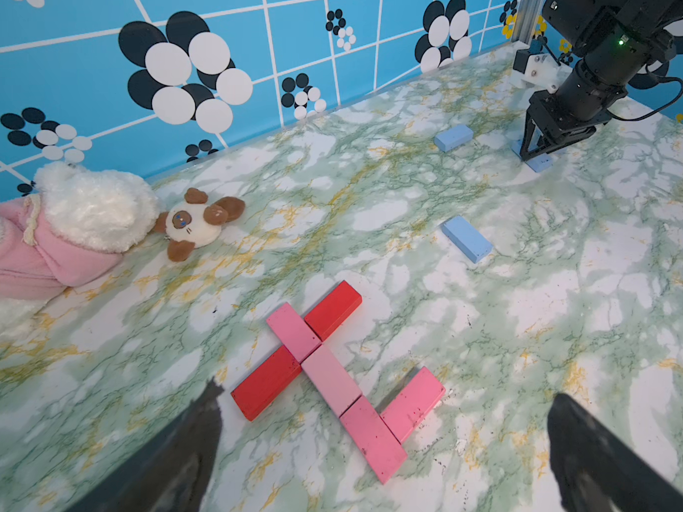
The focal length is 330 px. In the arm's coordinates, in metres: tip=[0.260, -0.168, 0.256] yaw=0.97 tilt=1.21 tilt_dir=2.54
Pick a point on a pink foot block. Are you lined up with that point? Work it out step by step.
Pink foot block: at (404, 414)
Where the gripper would land if it went straight down: (380, 499)
Error right in the picture ≈ 0.022 m
Error up in the picture ≈ 0.056 m
Picture right, in the arm's axes = (cos(yaw), sin(yaw)) = (cos(0.97), sin(0.97)) = (0.565, 0.825)
Picture up, in the arm's axes = (-sin(yaw), cos(yaw)) = (-0.825, 0.565)
Move = error right × picture right + error up × picture up = 0.022 × (0.565, 0.825) + 0.056 × (-0.825, 0.565) = (-0.034, 0.050) m
Target = tip + move = (0.260, -0.168) + (-0.034, 0.050) = (0.226, -0.118) m
Distance to move = √((-0.034)² + 0.050²) = 0.060 m
Lined up (within 0.02 m)? 0.060 ≥ 0.02, so no
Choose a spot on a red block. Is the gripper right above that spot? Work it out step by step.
Red block: at (344, 298)
Where the gripper would land if it went straight down: (380, 499)
Error right in the picture ≈ -0.039 m
Error up in the picture ≈ 0.167 m
Picture right, in the arm's axes = (cos(yaw), sin(yaw)) = (cos(0.97), sin(0.97)) = (0.565, 0.825)
Picture up, in the arm's axes = (-sin(yaw), cos(yaw)) = (-0.825, 0.565)
Move = error right × picture right + error up × picture up = -0.039 × (0.565, 0.825) + 0.167 × (-0.825, 0.565) = (-0.160, 0.062) m
Target = tip + move = (0.260, -0.168) + (-0.160, 0.062) = (0.100, -0.106) m
Distance to move = √((-0.160)² + 0.062²) = 0.172 m
Lined up (within 0.02 m)? 0.172 ≥ 0.02, so no
